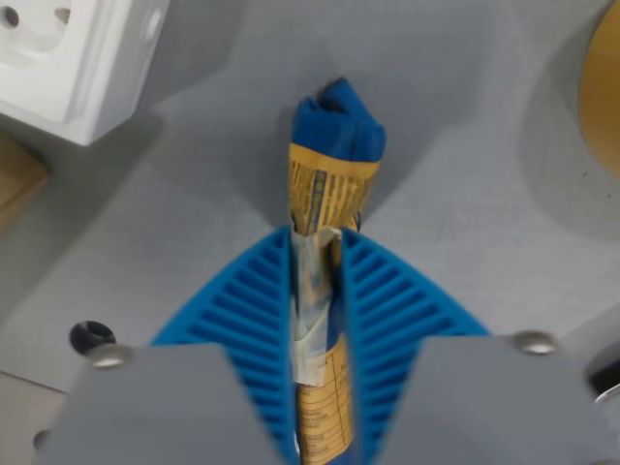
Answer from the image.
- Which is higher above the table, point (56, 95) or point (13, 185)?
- Point (56, 95).
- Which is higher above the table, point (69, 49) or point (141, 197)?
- Point (69, 49).
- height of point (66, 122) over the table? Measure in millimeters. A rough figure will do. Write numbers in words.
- Forty-six millimetres.
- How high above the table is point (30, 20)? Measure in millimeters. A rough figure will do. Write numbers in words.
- Thirty-three millimetres.
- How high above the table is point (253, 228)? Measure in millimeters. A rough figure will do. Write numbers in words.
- Zero millimetres.
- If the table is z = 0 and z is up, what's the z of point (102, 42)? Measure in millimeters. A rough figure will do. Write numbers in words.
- Forty-four millimetres.
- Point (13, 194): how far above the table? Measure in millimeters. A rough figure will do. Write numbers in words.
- Twenty-six millimetres.
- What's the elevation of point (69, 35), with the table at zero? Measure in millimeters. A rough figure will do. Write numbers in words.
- Forty-five millimetres.
